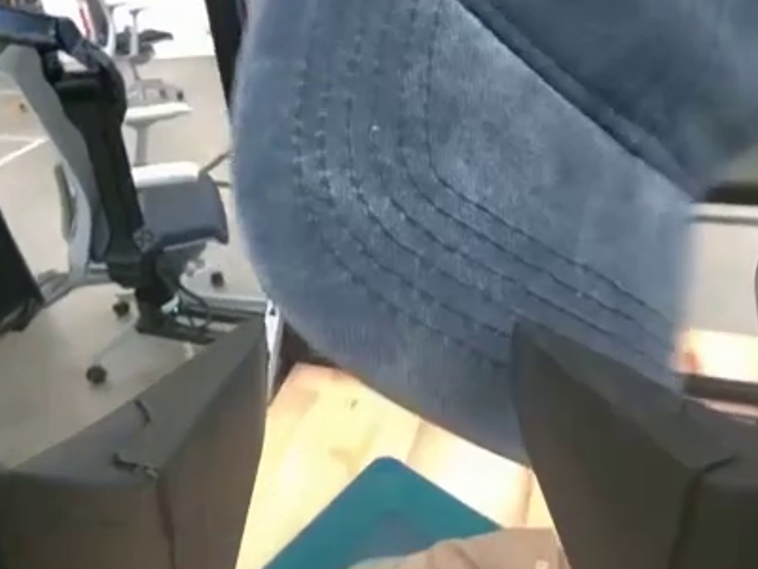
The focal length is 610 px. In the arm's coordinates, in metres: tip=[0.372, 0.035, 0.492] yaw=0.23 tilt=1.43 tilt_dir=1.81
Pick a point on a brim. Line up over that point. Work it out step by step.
Brim: pixel (455, 258)
Going straight down, the gripper lands at: (395, 356)
Gap right in the image ≈ 0.012 m
Gap up in the image ≈ 0.014 m
Image right, in the arm's axes = (cos(yaw), sin(yaw)) = (cos(0.23), sin(0.23)) = (0.974, 0.228)
Image up, in the arm's axes = (-sin(yaw), cos(yaw)) = (-0.228, 0.974)
Move = gap right · image right + gap up · image up = 0.012 · (0.974, 0.228) + 0.014 · (-0.228, 0.974) = (0.008, 0.016) m
Goal = tip + move = (0.372, 0.035) + (0.008, 0.016) = (0.380, 0.051) m
Distance to move = √(0.008² + 0.016²) = 0.018 m
Lined up before the move (within 0.02 m)? 0.018 < 0.02, so yes
